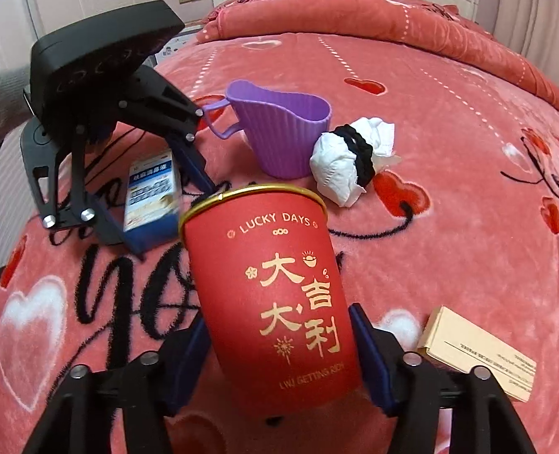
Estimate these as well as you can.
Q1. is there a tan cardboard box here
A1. yep

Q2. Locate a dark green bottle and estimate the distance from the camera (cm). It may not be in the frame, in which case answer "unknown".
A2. unknown

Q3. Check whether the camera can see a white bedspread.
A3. nope

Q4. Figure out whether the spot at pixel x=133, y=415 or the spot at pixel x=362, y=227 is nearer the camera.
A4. spot at pixel x=133, y=415

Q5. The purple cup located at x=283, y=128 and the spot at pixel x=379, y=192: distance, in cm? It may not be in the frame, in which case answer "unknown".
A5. 8.1

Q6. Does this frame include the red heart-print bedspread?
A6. yep

